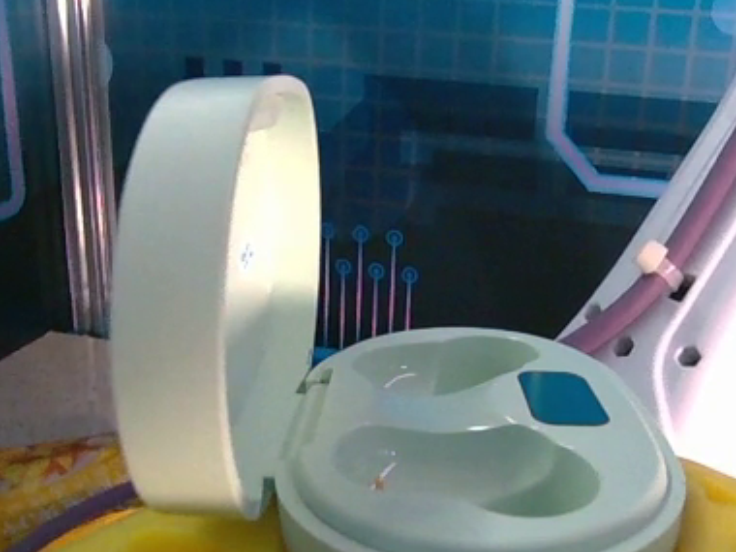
[request] depth of pixel (640, 31)
1: 65.3cm 2: 96.9cm
[reply] 1
[request] Tell me the distance from the viewpoint to pixel (465, 200).
1: 148.7cm 2: 105.9cm 3: 75.5cm
[reply] 3
[request] How far is it from pixel (12, 30) over to pixel (665, 214)?
1: 72.6cm 2: 43.6cm
[reply] 1
[request] Q: distance between pixel (279, 475) and pixel (640, 31)?
1: 34.1cm 2: 17.1cm 3: 135.7cm 4: 68.0cm
[reply] 4
[request] Need depth of pixel (279, 475) from the camera.
1: 3.8cm 2: 7.2cm 3: 1.1cm 4: 2.0cm
[reply] 2
[request] What distance is pixel (665, 214) from the camera at?
1: 10.9cm 2: 21.1cm 3: 5.6cm
[reply] 2
[request] Pixel (12, 30): less than 50cm from camera?
1: Yes 2: No
[reply] 2
[request] what is distance of pixel (37, 41) to the camera
1: 78.7cm 2: 164.4cm
[reply] 1
